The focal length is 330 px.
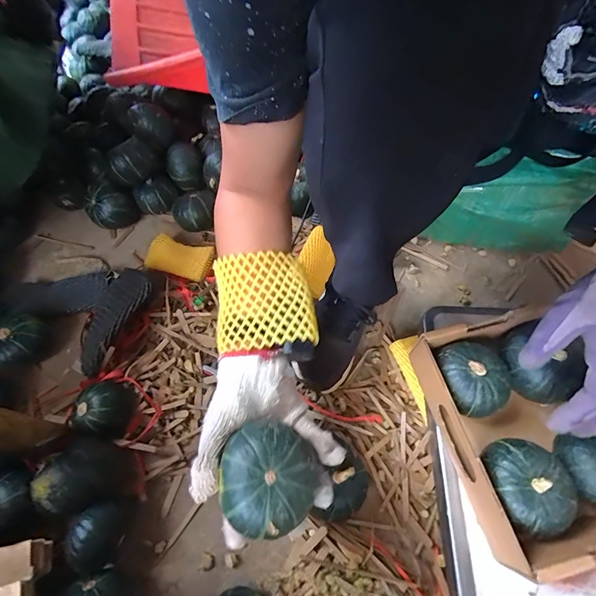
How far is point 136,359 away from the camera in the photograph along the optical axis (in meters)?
0.501

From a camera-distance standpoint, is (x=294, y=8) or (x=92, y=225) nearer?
(x=294, y=8)

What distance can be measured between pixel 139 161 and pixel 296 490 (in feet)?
1.927

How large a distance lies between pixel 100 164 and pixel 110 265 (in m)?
0.203

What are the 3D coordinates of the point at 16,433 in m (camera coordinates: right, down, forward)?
(-0.313, 0.151, 0.369)

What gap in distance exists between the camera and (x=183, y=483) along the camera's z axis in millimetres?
443

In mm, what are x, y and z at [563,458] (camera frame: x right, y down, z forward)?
(265, 160, 331)

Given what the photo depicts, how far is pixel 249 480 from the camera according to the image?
26.4 cm

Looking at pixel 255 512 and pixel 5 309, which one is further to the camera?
pixel 5 309

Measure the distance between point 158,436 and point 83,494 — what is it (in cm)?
10.7

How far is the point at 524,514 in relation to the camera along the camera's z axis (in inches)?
11.67

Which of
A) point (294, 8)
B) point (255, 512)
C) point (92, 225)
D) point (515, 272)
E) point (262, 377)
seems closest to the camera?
point (294, 8)

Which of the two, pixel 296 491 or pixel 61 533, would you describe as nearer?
pixel 296 491

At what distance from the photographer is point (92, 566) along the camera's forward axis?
361 mm

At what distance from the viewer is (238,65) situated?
0.716ft

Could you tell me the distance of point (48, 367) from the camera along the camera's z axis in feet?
1.692

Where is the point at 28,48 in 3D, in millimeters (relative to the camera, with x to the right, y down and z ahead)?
(-425, -394, 523)

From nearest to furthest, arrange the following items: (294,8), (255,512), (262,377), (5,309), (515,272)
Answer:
(294,8)
(255,512)
(262,377)
(5,309)
(515,272)

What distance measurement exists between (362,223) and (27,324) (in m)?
0.527

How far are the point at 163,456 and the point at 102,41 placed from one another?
42.55 inches

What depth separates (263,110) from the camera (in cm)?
24.4

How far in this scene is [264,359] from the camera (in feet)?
1.152

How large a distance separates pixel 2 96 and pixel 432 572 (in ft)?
2.774
